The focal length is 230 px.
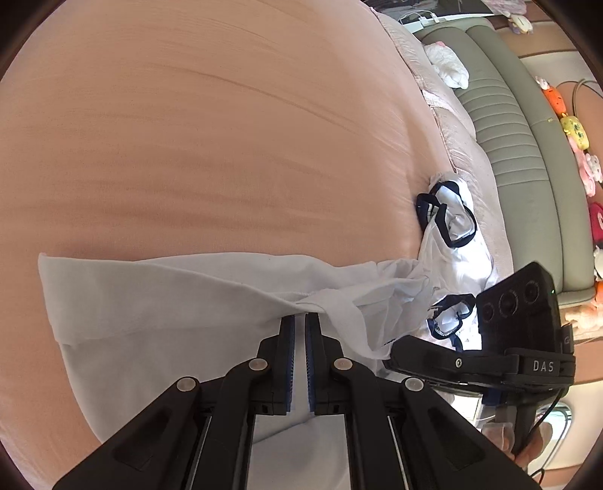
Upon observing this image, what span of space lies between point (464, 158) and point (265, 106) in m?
0.660

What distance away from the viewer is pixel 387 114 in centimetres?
29.3

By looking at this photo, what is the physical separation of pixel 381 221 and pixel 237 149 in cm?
15.8

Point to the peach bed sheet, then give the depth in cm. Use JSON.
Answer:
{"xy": [189, 132], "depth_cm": 12.1}

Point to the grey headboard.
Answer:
(501, 143)

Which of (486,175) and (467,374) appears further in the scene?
(486,175)

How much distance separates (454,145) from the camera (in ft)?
1.675

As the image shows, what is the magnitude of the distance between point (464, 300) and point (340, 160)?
0.766 ft

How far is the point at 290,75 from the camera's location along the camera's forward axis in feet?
0.593

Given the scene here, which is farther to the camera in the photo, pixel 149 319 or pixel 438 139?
pixel 438 139

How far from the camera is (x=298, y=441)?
0.382 ft

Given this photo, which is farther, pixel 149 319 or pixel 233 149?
pixel 233 149

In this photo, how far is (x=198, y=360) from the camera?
0.335 ft

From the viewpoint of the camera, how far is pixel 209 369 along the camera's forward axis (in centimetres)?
10.4

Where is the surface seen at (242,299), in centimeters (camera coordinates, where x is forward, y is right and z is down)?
(11.4, -2.8, 2.1)

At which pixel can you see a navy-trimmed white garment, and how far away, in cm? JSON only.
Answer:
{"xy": [452, 226], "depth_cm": 27.6}

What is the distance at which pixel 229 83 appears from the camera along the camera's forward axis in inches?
5.55

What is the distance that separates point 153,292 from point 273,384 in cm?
7.1

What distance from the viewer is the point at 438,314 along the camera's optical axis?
0.781 ft

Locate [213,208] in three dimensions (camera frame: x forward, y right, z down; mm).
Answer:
(128, -49, -29)
